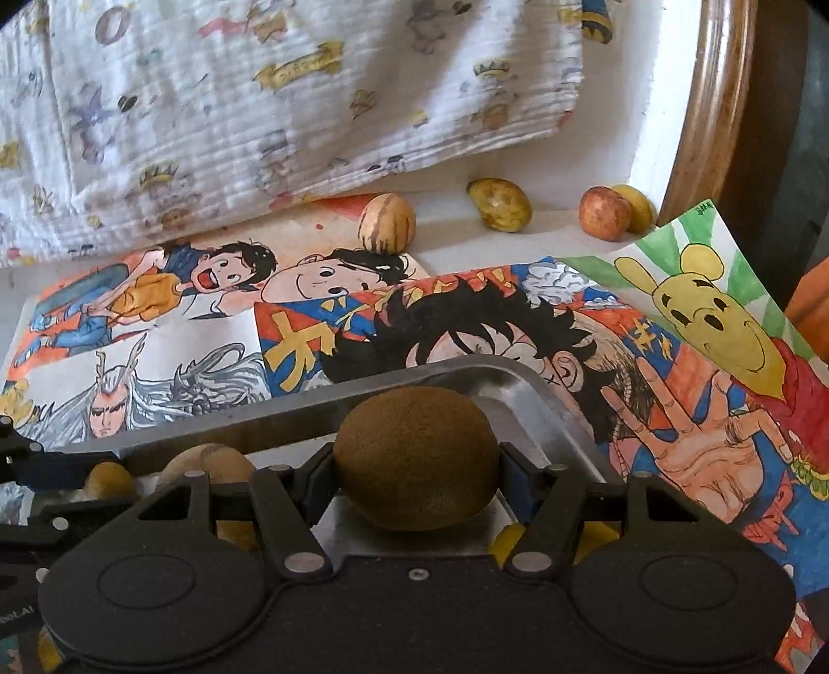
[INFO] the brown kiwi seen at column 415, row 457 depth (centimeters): 11.6
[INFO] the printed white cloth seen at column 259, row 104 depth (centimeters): 24.1
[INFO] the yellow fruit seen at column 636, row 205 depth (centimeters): 40.0
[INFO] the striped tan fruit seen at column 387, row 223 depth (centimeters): 30.8
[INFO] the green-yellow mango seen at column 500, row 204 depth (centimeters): 35.9
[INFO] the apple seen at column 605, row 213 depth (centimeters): 37.3
